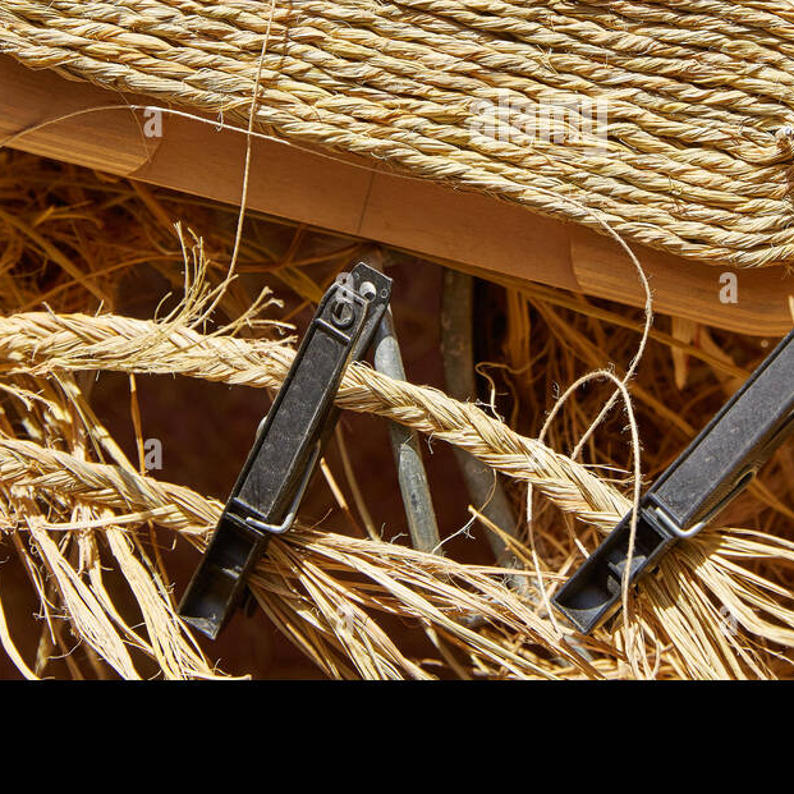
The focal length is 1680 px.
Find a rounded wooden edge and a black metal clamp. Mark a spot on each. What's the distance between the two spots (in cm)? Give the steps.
Rounded wooden edge: pixel (349, 184), depth ~ 36.2 cm
Black metal clamp: pixel (287, 446), depth ~ 33.1 cm
Difference in the image plane ~ 5.2 cm
Depth difference = 36.2 - 33.1 = 3.1 cm
Distance = sqrt(difference in the image plane**2 + depth difference**2) = sqrt(5.2**2 + 3.1**2) = 6.1 cm
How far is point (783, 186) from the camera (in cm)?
34.3
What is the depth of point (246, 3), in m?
0.34
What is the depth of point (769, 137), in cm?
34.5
